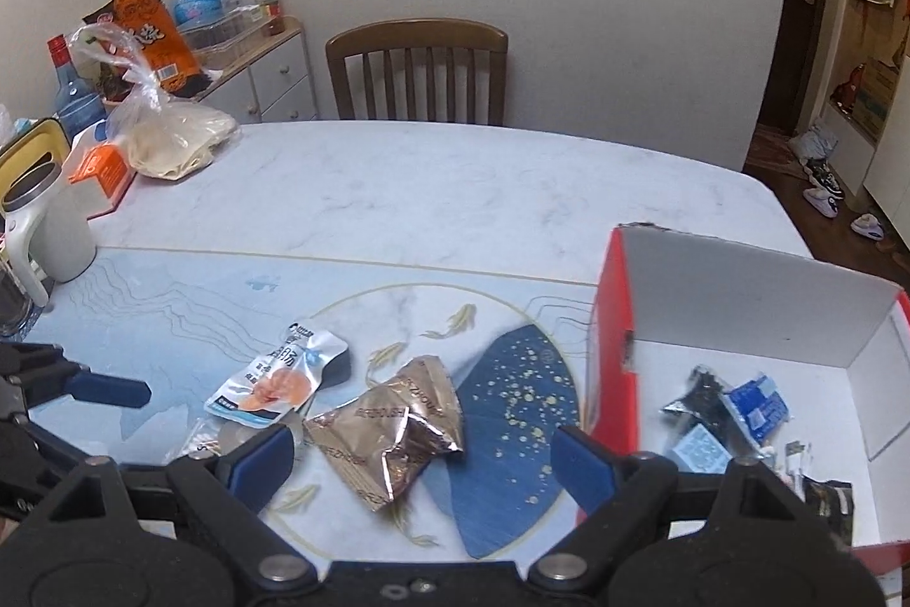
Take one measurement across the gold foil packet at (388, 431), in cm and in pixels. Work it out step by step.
Actual span ≈ 10.2 cm
Endpoints: (337, 474), (450, 382)
Apparent span = √((450 - 337)² + (474 - 382)²) = 146 px
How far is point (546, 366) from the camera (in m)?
0.366
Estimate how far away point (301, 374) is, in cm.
36.0
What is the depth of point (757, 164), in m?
2.017
